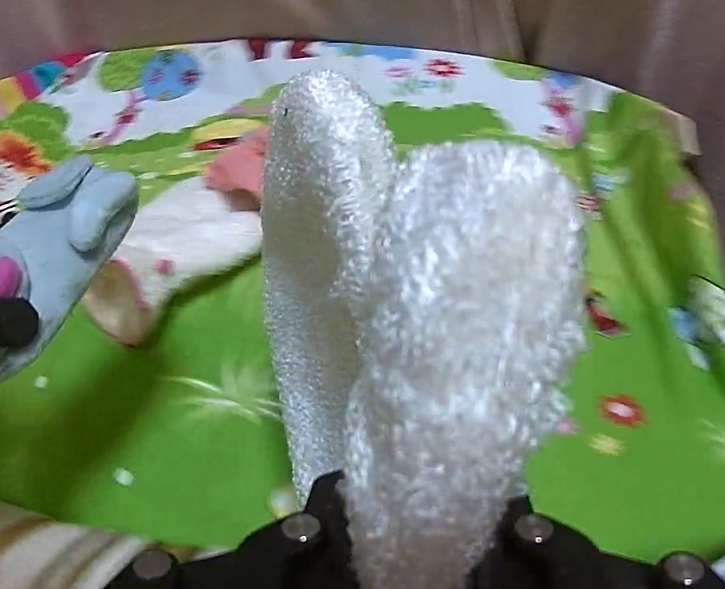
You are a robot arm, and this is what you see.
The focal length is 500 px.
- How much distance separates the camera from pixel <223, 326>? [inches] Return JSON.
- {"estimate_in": 14.1}
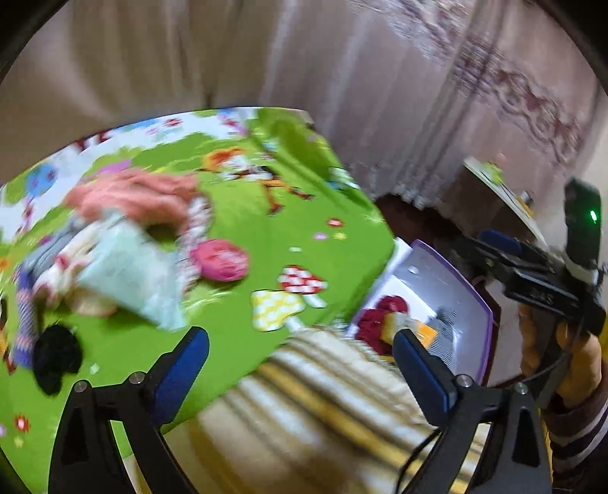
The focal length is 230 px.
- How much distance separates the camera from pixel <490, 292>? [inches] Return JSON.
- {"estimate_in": 51.1}
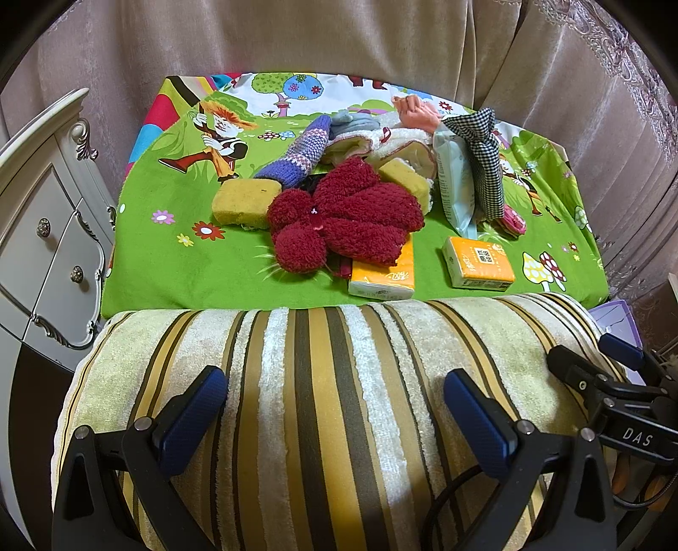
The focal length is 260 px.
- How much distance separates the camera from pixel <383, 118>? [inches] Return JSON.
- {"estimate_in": 14.5}
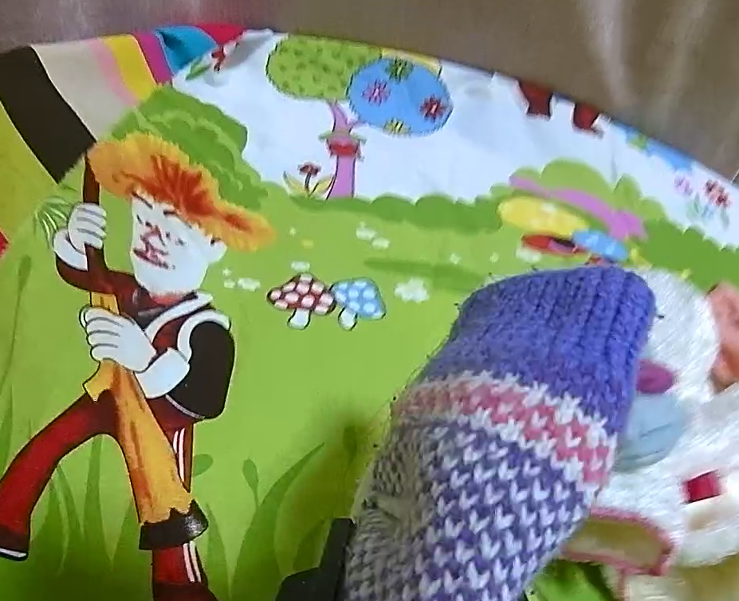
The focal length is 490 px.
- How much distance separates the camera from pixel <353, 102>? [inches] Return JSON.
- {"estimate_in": 17.6}
